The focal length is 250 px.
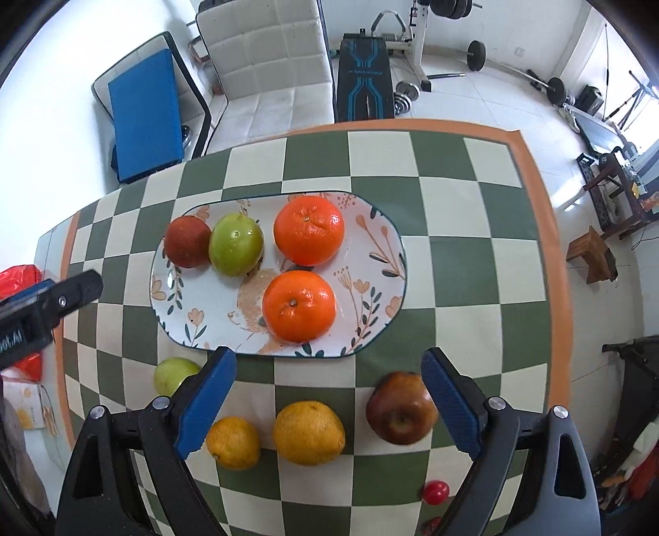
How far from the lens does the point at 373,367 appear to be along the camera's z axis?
23.1 centimetres

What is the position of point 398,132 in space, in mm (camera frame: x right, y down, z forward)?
(92, -190, 282)

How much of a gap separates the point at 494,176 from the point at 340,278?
243 millimetres

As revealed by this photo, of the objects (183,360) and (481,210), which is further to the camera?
(481,210)

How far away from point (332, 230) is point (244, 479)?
29.0 centimetres

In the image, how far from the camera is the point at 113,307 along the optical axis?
0.913 feet

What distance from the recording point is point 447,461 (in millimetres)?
199

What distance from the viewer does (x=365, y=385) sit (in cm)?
22.9

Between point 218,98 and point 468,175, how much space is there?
1889 millimetres

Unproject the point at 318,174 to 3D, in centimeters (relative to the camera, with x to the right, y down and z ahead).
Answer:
(-1.1, -12.3, 28.0)

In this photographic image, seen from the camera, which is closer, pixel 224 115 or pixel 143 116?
pixel 143 116

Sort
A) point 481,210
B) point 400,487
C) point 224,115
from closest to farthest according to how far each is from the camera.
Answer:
point 400,487 < point 481,210 < point 224,115

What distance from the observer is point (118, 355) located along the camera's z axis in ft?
0.861

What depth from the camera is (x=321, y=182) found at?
277 mm

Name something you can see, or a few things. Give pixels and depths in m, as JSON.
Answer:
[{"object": "green apple", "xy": [236, 244], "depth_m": 0.215}, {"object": "smaller yellow citrus", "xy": [233, 442], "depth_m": 0.183}, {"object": "dark reddish orange", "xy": [188, 242], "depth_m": 0.221}, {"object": "pale green fruit", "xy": [175, 374], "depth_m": 0.201}, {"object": "red apple", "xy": [402, 408], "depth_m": 0.172}, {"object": "oval flowered plate", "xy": [383, 256], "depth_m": 0.235}]

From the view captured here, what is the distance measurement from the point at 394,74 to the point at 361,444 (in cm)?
189.7

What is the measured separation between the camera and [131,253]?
0.292 m

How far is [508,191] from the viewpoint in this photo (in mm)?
252
